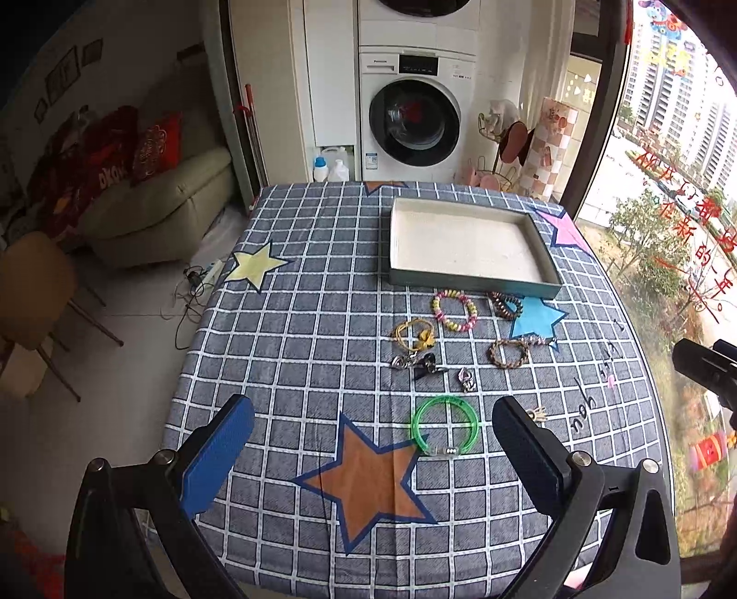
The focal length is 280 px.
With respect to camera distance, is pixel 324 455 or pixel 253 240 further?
pixel 253 240

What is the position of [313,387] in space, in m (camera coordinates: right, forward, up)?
(-0.070, 0.335, -0.089)

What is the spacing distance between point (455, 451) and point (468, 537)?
0.353ft

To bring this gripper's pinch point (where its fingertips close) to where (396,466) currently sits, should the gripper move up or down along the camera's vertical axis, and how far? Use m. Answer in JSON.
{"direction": "down", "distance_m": 0.131}

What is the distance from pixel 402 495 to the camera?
0.26 m

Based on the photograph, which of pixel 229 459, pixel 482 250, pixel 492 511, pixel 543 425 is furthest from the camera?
pixel 482 250

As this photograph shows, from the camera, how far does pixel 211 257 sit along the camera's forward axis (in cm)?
128.5

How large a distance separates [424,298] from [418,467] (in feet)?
0.78

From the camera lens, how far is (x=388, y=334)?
15.01 inches

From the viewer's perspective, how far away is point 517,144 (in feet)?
3.49

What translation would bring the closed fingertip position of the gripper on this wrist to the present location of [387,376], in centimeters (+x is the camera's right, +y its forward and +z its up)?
(2.0, 21.4, -4.1)

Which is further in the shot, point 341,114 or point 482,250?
point 341,114

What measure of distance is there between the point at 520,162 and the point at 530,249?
101.7 cm

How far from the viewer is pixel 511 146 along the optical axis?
108.3 cm

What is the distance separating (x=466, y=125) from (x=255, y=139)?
3.595 ft

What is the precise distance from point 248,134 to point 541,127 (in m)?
1.30

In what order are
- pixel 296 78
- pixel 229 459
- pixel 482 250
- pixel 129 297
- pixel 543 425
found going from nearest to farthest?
pixel 229 459, pixel 543 425, pixel 482 250, pixel 296 78, pixel 129 297

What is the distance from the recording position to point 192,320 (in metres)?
1.06

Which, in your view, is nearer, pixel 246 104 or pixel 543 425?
pixel 543 425

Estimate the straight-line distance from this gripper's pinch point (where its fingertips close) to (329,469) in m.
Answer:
0.21

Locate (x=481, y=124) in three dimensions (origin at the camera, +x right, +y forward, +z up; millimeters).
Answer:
(588, 1188, 1021)

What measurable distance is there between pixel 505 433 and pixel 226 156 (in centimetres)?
153.3

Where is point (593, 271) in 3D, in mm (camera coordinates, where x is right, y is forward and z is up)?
(470, 462, 92)

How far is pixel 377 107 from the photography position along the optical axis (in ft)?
3.87

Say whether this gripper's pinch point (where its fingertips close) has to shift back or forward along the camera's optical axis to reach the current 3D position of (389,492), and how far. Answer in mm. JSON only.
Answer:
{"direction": "forward", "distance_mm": 133}

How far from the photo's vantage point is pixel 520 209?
1.872 ft

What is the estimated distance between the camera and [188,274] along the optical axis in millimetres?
1166
